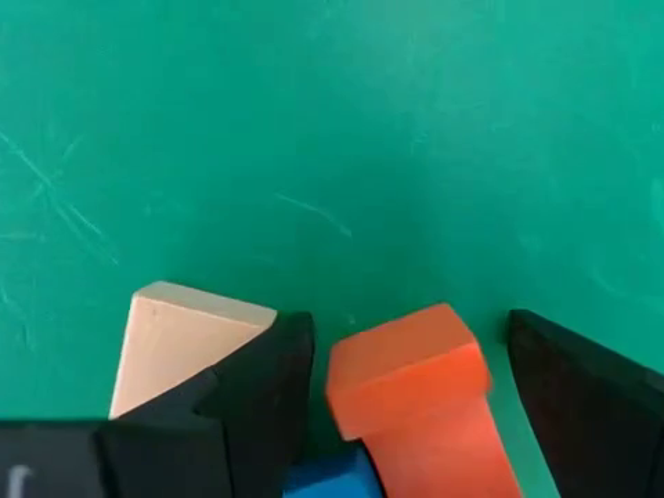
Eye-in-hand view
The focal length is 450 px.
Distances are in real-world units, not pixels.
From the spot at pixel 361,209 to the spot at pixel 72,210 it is 7 cm.
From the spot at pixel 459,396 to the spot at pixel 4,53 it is 12 cm.
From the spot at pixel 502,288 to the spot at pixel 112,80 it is 10 cm.
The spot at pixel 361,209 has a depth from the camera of 10 cm.
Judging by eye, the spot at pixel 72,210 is 11 cm from the camera.
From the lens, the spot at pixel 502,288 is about 11 cm away.
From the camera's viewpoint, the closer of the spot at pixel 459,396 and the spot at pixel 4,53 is the spot at pixel 459,396.
